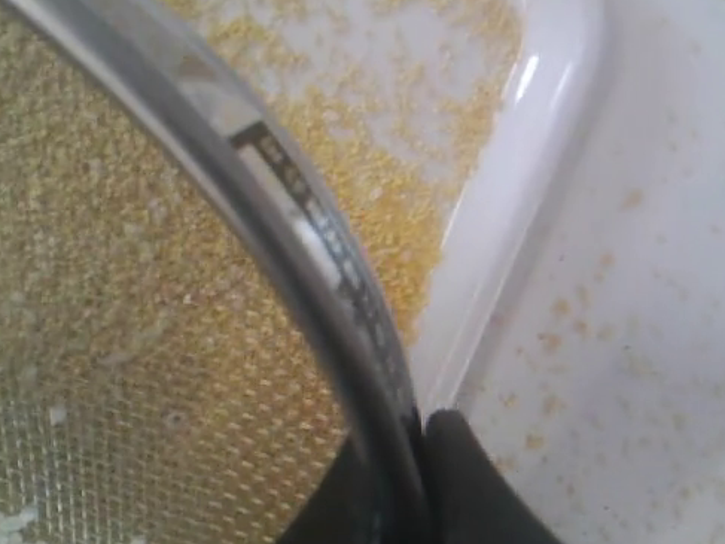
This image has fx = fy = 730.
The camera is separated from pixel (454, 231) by 0.173 m.
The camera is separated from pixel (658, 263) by 0.179 m.
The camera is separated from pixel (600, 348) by 0.185 m.
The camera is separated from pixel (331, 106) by 0.166 m.
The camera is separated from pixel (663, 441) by 0.189 m.
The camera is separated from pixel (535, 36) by 0.165 m.
